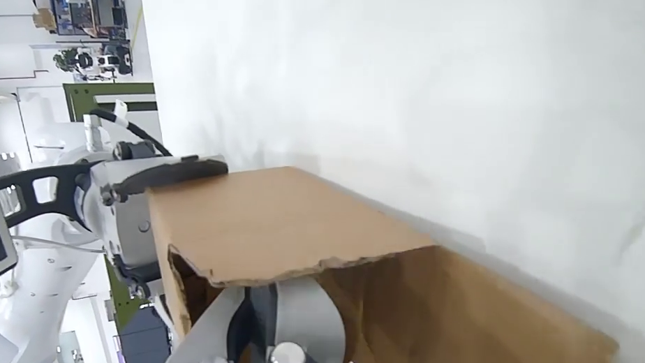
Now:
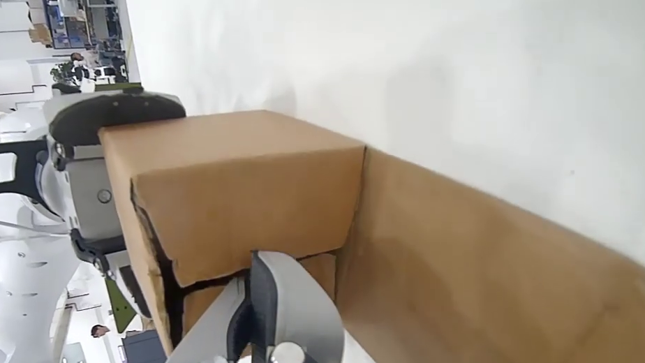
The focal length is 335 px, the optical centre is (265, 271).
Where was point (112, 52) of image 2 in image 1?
[116, 41]
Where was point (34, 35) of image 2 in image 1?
[38, 20]
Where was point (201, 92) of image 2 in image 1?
[222, 120]
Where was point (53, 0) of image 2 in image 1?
out of view
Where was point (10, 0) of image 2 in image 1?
out of view
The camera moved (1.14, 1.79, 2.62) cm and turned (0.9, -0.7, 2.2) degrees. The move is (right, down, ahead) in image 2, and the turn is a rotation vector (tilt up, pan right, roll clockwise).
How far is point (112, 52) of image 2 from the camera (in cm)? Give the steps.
Match in image 1: (116, 41)
Lens distortion: too large to triangulate
Depth: about 423.5 cm
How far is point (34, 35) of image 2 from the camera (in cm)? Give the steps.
Match in image 1: (38, 20)
Lens distortion: too large to triangulate
Depth: about 412.5 cm
